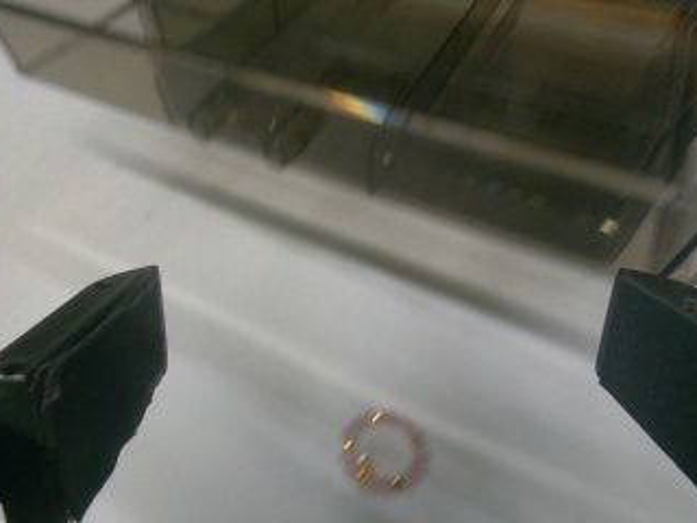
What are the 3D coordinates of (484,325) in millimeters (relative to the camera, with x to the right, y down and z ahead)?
(53, 25, 187)

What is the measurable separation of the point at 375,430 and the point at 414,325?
0.146 ft

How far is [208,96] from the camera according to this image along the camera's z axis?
134 mm

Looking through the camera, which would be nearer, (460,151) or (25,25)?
(460,151)

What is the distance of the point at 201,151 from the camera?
25.3 centimetres

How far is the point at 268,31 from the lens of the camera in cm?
19.8

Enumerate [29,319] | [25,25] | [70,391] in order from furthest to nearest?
[29,319], [25,25], [70,391]

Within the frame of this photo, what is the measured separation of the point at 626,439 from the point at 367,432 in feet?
0.284

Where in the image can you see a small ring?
(384, 447)

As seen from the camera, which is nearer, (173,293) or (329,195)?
(173,293)

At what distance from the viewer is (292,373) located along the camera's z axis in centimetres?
17.4

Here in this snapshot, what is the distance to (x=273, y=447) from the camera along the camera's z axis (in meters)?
0.158

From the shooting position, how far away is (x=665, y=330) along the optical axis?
0.075m

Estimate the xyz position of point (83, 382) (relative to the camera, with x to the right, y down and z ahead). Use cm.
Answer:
(-3.6, 1.7, 6.3)

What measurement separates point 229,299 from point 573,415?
5.32 inches

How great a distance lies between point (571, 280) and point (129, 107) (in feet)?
0.603

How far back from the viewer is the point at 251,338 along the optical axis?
0.600ft

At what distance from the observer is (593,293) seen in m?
0.197
